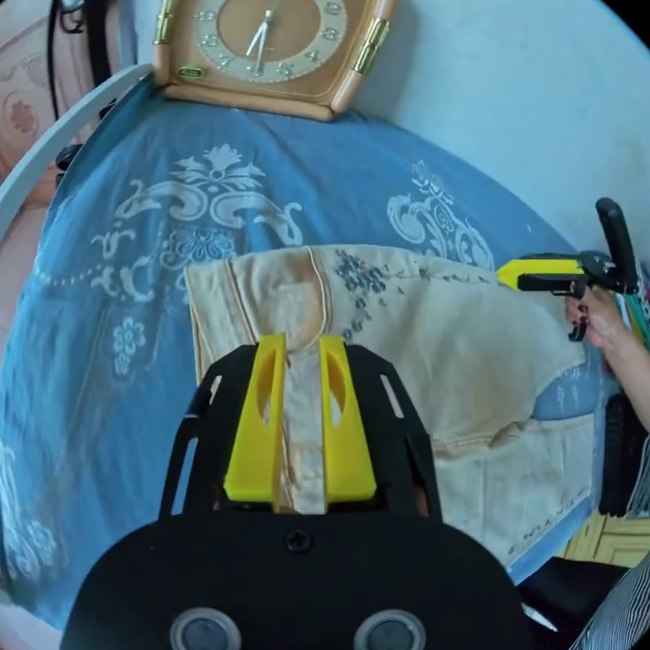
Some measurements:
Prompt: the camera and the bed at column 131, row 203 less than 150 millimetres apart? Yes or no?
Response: No.

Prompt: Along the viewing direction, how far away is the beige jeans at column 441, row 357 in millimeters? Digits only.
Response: 393

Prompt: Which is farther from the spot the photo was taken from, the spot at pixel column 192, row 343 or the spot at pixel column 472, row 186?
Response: spot at pixel column 472, row 186

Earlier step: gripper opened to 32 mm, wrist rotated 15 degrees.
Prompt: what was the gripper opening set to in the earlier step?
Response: 32 mm

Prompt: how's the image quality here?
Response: A bit soft, with wide-angle distortion

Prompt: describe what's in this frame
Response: A black and yellow gripper is over beige embroidered pants on a blue patterned cloth, with a clock at the top and a hand holding another gripper at the right.

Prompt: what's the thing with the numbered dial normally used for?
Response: It's a clock, used for telling the time.

